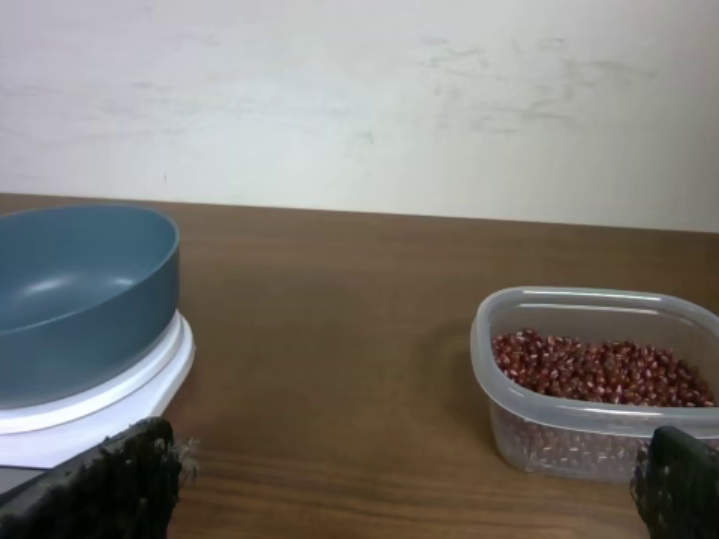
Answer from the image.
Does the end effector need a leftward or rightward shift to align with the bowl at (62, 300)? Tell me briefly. Left, judging by the image.
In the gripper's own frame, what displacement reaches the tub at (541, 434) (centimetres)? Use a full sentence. It's 6.7cm to the right, 11.9cm down and 13.0cm forward in the gripper's frame.
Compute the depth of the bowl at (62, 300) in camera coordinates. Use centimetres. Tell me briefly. Its depth is about 35.9cm.
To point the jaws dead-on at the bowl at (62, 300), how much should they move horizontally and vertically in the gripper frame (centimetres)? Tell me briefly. Shift 26.5cm to the left and 9.9cm down.
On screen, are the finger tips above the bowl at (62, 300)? No.
